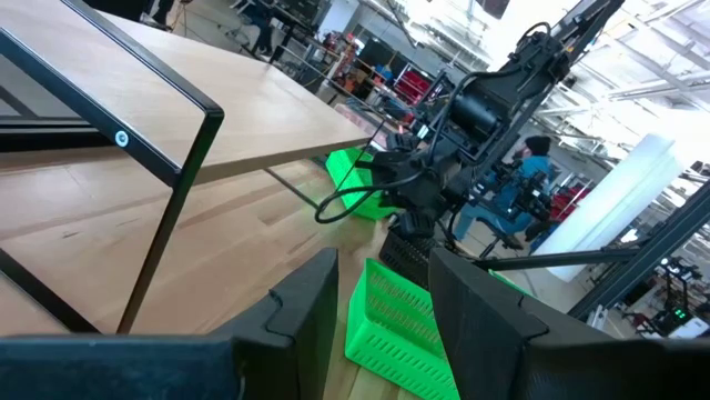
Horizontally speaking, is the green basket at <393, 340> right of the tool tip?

yes

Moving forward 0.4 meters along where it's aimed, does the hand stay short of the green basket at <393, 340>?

no

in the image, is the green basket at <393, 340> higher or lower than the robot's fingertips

lower

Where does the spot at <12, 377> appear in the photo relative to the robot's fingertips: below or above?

below

